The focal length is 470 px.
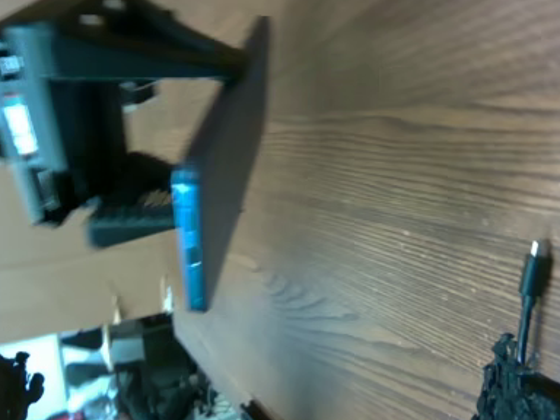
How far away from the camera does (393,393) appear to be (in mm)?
363

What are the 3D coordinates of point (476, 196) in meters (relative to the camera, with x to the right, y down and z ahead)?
(0.110, -0.008, 0.272)

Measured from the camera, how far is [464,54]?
0.867ft

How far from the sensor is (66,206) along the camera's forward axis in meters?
0.235

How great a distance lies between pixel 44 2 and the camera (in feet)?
0.607

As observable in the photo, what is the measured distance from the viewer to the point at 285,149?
45.5cm

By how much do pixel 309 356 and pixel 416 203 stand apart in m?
0.223

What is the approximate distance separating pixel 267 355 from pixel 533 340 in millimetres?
354

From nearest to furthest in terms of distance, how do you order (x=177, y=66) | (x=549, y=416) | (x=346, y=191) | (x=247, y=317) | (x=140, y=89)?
(x=549, y=416), (x=177, y=66), (x=140, y=89), (x=346, y=191), (x=247, y=317)

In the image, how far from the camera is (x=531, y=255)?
0.238 meters

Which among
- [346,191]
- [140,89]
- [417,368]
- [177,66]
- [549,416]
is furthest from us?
[346,191]

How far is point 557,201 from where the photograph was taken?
0.761 feet

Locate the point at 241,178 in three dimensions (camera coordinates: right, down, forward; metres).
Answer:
(-0.019, -0.015, 0.226)

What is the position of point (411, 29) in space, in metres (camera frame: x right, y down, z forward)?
(0.081, -0.112, 0.296)

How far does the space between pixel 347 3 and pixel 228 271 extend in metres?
0.391

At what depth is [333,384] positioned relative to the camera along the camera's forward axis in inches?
17.19

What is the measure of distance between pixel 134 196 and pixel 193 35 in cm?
9.2

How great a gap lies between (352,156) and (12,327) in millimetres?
857

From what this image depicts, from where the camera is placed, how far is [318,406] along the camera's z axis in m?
0.468

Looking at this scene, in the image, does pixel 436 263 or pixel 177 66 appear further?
pixel 436 263

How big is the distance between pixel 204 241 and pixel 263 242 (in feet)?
1.180

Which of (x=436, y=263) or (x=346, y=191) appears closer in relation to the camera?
(x=436, y=263)

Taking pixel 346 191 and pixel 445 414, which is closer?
pixel 445 414
